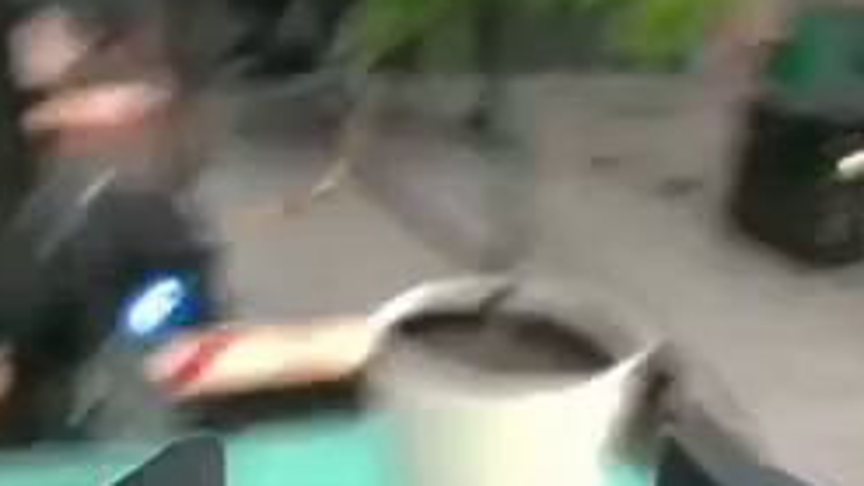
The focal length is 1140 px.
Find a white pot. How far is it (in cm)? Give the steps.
Pixel: (501, 438)
Edges: (390, 416), (603, 485)
Size in the image = sqrt((603 - 390)^2 + (485 - 416)^2) = 224 px
True size: about 10.9 cm
Distance = focal length * true size / size in the image = 1140 * 10.9 / 224 = 55.5 cm
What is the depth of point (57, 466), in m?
0.69
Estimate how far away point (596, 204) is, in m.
3.94
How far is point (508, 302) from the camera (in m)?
0.56
